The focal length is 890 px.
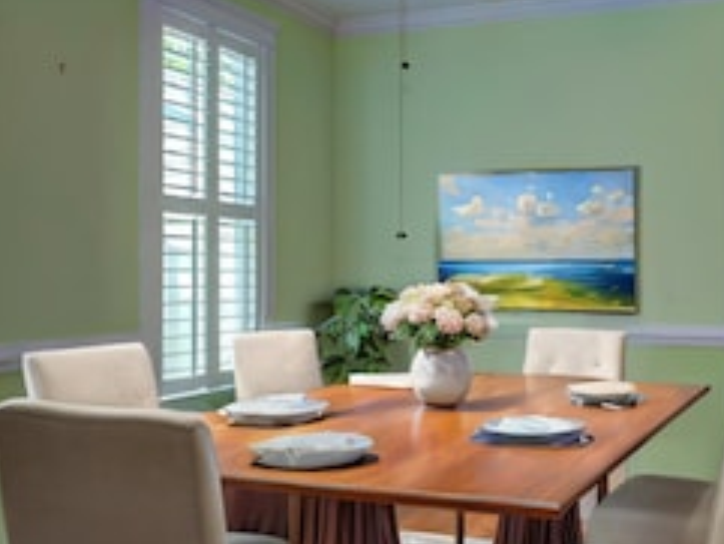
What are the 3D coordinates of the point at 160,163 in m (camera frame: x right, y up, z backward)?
(-0.84, 0.47, -4.14)

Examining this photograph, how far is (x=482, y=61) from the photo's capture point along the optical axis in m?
4.94

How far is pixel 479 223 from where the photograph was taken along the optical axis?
4.94 meters

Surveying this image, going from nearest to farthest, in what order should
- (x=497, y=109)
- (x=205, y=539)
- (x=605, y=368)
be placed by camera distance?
(x=205, y=539) → (x=605, y=368) → (x=497, y=109)

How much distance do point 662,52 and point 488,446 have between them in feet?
10.4

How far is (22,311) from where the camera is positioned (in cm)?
354

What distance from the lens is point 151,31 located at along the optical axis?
410 cm

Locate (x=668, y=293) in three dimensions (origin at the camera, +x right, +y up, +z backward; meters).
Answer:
(1.60, -0.11, -4.43)

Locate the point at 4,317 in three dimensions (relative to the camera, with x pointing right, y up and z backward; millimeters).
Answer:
(-1234, -163, -3474)

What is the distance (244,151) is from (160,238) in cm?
80

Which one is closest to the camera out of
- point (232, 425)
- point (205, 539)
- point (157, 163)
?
point (205, 539)

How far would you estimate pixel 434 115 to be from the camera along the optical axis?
16.7ft

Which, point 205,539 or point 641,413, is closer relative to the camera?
point 205,539

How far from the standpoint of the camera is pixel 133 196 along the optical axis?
4011 millimetres

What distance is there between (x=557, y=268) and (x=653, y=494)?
7.33 feet

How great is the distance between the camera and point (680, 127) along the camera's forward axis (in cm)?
440

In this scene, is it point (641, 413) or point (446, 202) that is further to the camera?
point (446, 202)

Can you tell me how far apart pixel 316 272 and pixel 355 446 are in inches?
135

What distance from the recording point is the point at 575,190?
466cm

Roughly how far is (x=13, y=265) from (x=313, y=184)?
6.72ft

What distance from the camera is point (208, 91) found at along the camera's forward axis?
4463 millimetres

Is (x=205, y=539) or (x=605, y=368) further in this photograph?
(x=605, y=368)

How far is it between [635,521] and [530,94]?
2.88 metres
